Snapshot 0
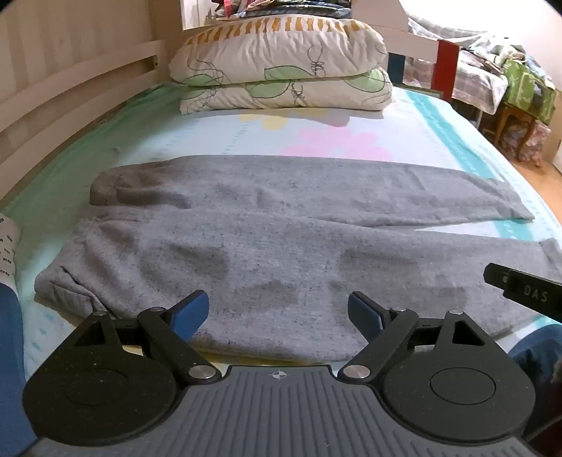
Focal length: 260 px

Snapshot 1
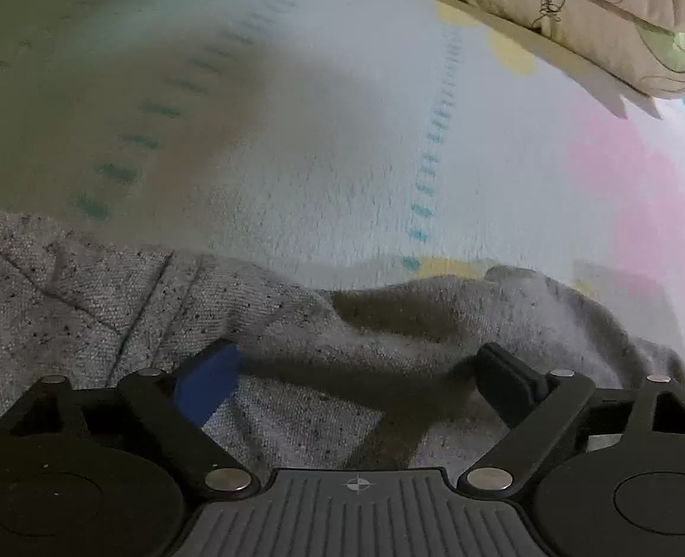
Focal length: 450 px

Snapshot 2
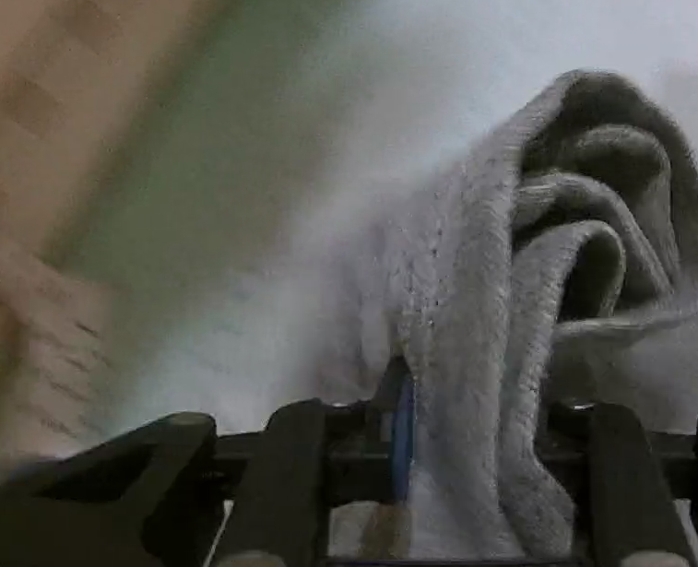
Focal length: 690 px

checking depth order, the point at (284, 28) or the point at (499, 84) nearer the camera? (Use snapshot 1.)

Should be the point at (284, 28).

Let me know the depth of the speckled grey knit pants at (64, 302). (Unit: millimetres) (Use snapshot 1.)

Around 131 mm.

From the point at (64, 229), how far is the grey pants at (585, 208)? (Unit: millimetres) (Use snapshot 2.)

That's roughly 806 mm.

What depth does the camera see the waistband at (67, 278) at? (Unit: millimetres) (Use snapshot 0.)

Maybe 267 mm.

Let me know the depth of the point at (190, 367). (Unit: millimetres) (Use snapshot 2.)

Looks like 530 mm.

